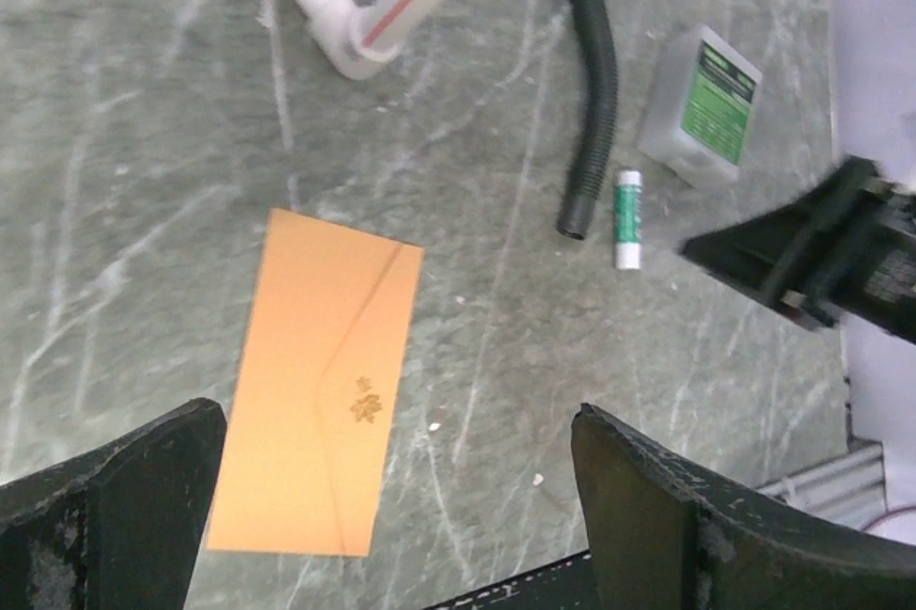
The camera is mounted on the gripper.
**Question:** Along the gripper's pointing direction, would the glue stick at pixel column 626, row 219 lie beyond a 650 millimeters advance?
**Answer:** No.

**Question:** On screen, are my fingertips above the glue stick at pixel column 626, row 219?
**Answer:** No.

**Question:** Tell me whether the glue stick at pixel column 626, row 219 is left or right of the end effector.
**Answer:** Right.

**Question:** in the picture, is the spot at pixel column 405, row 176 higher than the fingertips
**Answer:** Yes.

